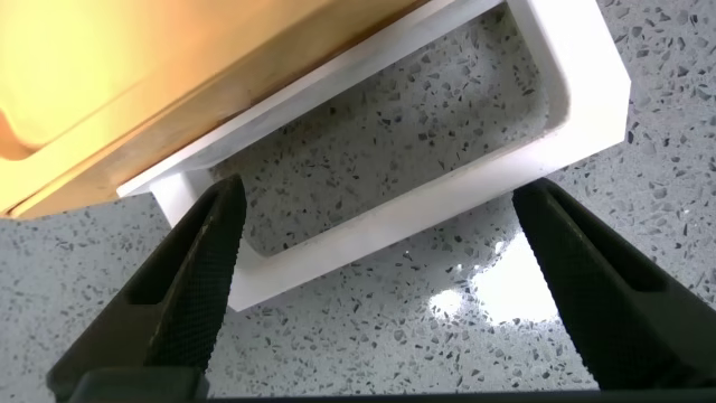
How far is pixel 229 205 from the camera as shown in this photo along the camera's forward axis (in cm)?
10.4

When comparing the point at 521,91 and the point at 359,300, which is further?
the point at 359,300

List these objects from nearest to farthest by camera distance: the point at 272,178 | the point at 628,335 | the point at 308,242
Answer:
the point at 628,335, the point at 308,242, the point at 272,178

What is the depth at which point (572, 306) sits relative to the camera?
91mm

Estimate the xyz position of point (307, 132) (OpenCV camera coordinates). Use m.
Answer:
(-0.019, -0.029, 0.158)

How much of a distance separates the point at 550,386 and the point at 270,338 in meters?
0.130

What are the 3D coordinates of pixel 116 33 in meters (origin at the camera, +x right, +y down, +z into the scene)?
(-0.057, -0.041, 0.087)

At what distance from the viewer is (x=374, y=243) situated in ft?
0.384

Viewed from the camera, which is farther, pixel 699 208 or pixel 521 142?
pixel 699 208

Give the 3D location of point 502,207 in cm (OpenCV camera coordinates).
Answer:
(6.3, 0.3, 14.9)

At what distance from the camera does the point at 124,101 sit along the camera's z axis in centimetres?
8.4

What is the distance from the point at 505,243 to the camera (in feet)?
0.496

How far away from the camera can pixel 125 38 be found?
86 millimetres

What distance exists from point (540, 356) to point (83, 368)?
6.48 inches

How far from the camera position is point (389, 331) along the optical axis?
0.545 ft

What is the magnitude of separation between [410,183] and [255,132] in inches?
2.62

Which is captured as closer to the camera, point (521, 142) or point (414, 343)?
point (521, 142)

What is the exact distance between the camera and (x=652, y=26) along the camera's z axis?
13.0cm

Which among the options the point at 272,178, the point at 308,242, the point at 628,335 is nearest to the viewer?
the point at 628,335

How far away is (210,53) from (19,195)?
0.065m

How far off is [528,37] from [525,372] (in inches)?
5.39

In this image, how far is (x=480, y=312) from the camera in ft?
0.517
